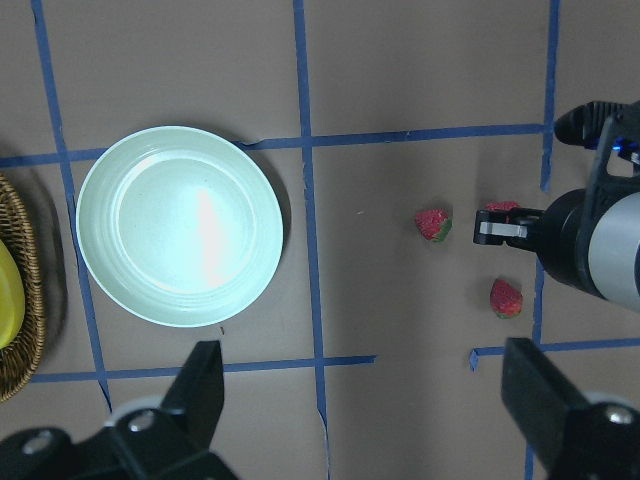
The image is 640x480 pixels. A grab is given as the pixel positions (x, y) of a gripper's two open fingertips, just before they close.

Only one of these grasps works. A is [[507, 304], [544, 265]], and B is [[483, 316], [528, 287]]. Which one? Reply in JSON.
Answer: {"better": "B", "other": "finger_hits_object"}

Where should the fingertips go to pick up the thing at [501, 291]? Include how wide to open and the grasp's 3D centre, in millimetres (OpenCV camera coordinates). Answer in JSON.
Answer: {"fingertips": [[482, 316], [520, 279]], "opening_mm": 55, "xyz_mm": [182, 63, 492]}

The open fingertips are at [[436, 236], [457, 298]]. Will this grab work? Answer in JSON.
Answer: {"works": false, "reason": "finger_hits_object"}

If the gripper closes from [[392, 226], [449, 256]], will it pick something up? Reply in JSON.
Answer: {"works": false, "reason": "slips"}

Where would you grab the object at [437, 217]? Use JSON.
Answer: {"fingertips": [[416, 242], [450, 203]]}

